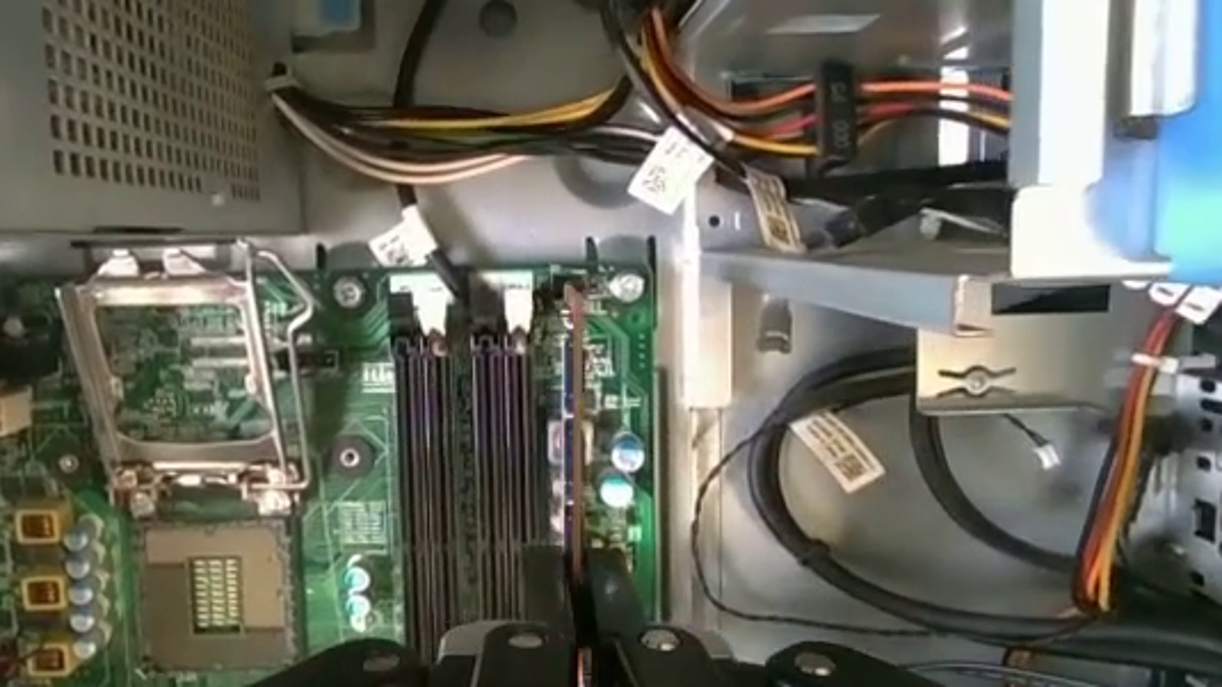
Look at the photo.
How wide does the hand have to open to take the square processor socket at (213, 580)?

4.0 centimetres

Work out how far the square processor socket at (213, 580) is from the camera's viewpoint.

24.0 centimetres

